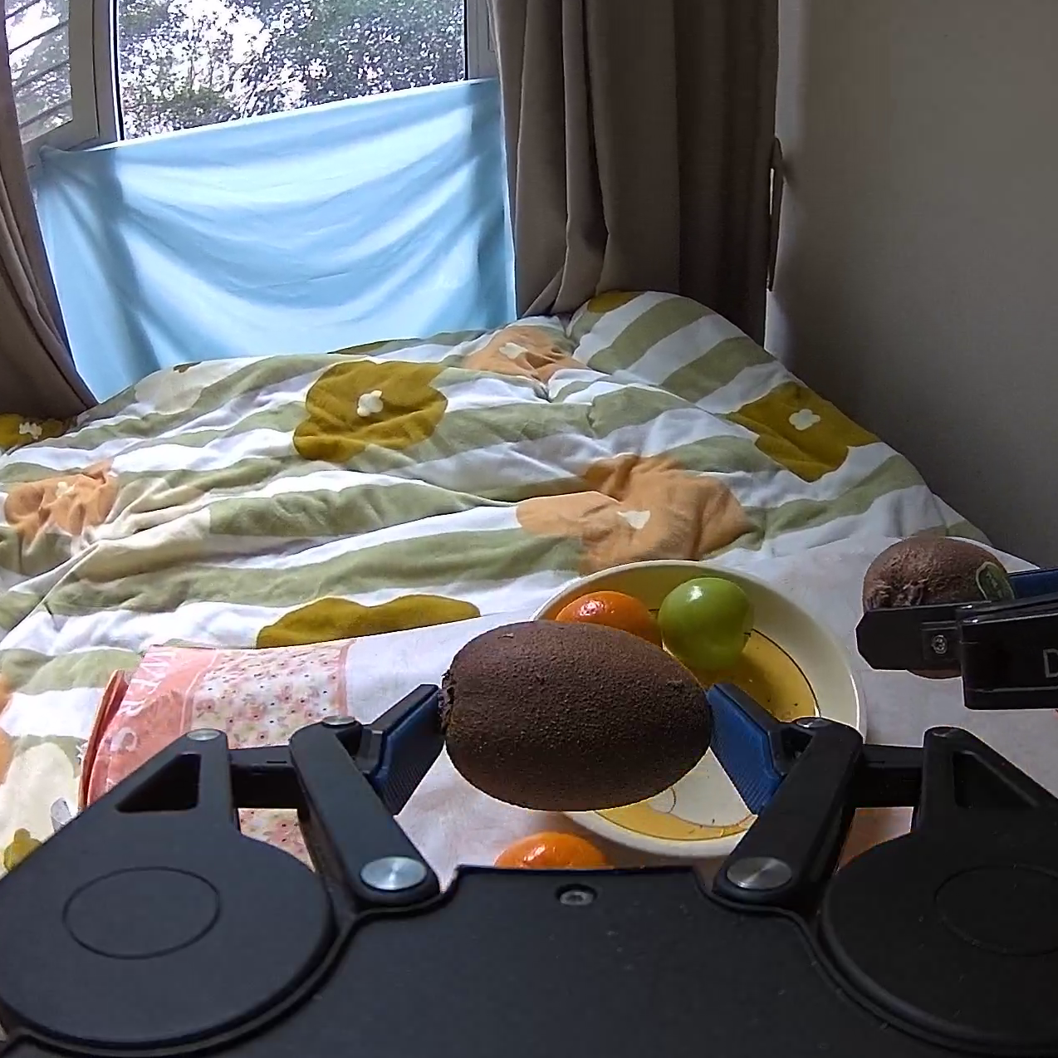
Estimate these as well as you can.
<question>Does the brown kiwi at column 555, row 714 span more than 4 cm in width? Return a boolean.</question>
<answer>true</answer>
<question>Check this for me: is the green apple wider than 11 cm? Return a boolean.</question>
<answer>false</answer>
<question>Pretend the robot grabs the brown kiwi and brings it to the cream plate at column 791, row 666. Does the gripper carry it left or right in the frame?</question>
<answer>right</answer>
<question>Which is it for the cream plate at column 791, row 666 to reach the brown kiwi: farther from the camera, or closer to it?</question>
<answer>closer</answer>
<question>depth relative to the camera, the brown kiwi vs the green apple: farther or closer?</question>
<answer>closer</answer>
